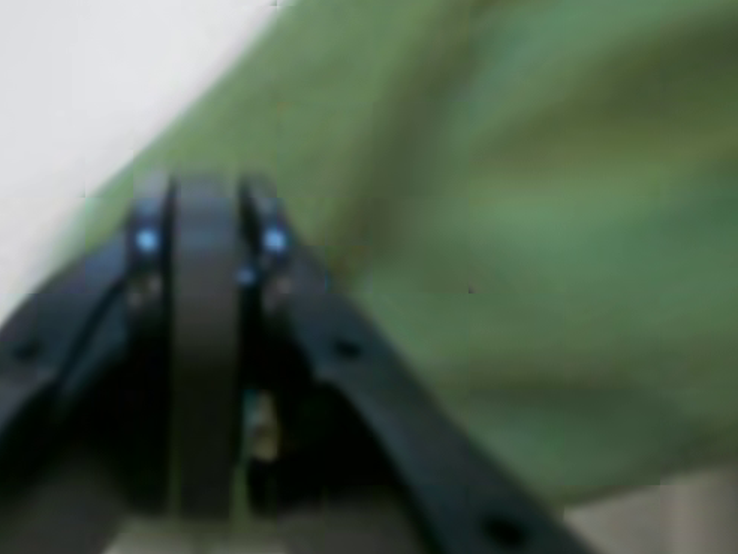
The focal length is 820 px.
Is it the point at [104, 261] or the point at [21, 193] that's closer to the camera?
(1) the point at [104, 261] (2) the point at [21, 193]
1
Check whether the distance from the camera to the point at [130, 30] exceeds 6 cm.
(1) Yes (2) No
1
I'd like the distance from the camera to the point at [166, 479].
(1) 18 cm (2) 10 cm
2
need distance the point at [351, 379] to the point at [130, 30]
(1) 6 cm (2) 10 cm
2
The point at [21, 193] is how far from the point at [104, 261]?
(1) 3 cm (2) 6 cm (3) 10 cm (4) 2 cm
2
